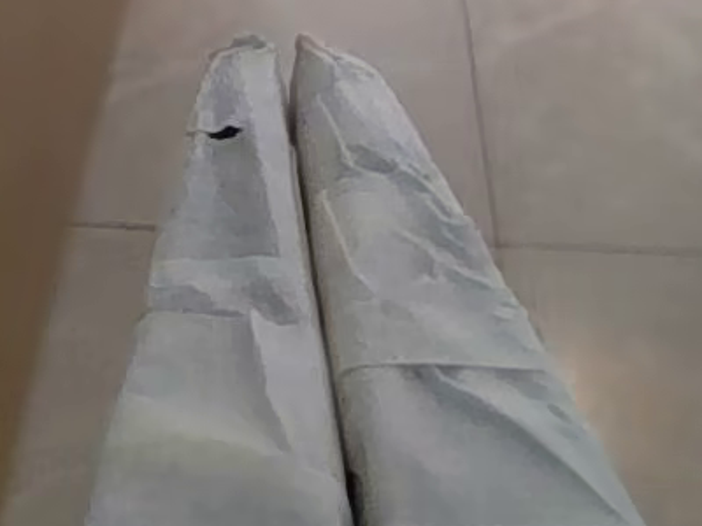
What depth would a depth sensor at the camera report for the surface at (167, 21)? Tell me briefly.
The depth of the surface at (167, 21) is 1.30 m.
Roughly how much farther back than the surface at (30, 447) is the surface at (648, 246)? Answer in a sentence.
From the camera, the surface at (648, 246) is more distant than the surface at (30, 447) by 0.21 m.
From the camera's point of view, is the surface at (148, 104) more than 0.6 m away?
Yep
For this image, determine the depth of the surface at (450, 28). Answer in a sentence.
The surface at (450, 28) has a depth from the camera of 1.32 m.
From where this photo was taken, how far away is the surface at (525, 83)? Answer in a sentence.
In this image, the depth of the surface at (525, 83) is roughly 1.25 m.
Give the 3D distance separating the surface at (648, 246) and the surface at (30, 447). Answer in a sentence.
From the surface at (648, 246) to the surface at (30, 447) it is 0.58 m.
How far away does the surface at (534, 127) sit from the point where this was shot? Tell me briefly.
The depth at the surface at (534, 127) is 1.20 m.
